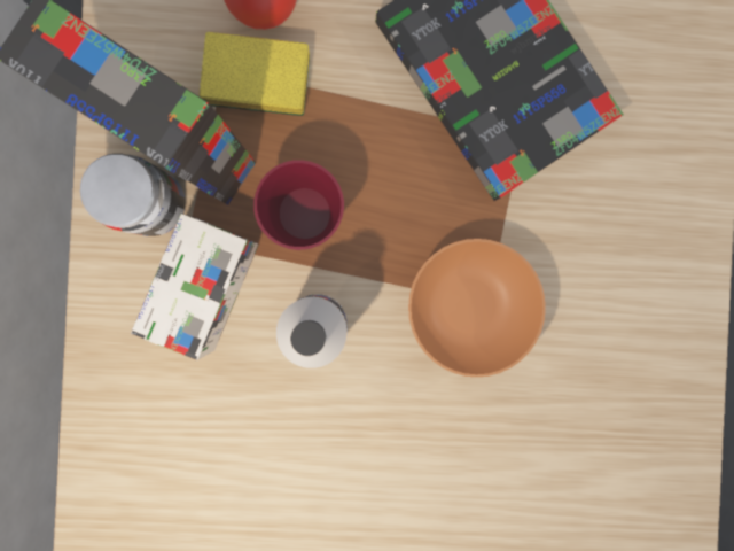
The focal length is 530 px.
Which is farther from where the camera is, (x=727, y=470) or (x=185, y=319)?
(x=727, y=470)

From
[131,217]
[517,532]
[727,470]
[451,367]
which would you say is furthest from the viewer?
[727,470]

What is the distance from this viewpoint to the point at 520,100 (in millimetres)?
593

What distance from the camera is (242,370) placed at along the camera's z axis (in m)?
0.606

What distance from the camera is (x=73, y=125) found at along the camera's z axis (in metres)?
1.024

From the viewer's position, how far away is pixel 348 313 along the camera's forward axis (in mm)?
611

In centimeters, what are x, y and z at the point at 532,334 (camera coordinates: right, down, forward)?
(18.0, 6.4, 58.0)

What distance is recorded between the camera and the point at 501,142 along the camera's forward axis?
0.592 meters

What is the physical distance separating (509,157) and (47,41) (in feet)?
1.455

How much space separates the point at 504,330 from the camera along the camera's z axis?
0.606 meters

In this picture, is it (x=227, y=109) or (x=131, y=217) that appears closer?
(x=131, y=217)

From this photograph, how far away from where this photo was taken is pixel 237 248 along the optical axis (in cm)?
53.3

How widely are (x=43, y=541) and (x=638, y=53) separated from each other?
49.03 inches

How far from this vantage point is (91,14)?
600 millimetres

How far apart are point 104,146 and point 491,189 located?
0.438 meters

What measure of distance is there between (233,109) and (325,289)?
230mm

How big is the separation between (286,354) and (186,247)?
15.0cm

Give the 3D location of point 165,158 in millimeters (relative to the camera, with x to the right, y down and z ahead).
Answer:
(-149, -86, 394)

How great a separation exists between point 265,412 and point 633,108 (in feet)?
1.817

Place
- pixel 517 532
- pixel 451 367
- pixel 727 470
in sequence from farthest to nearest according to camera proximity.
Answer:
pixel 727 470, pixel 517 532, pixel 451 367

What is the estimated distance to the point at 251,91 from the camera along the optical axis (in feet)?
1.898

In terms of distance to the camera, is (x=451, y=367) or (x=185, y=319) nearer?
(x=185, y=319)

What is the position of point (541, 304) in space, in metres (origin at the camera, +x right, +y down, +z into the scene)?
(0.189, 0.032, 0.576)
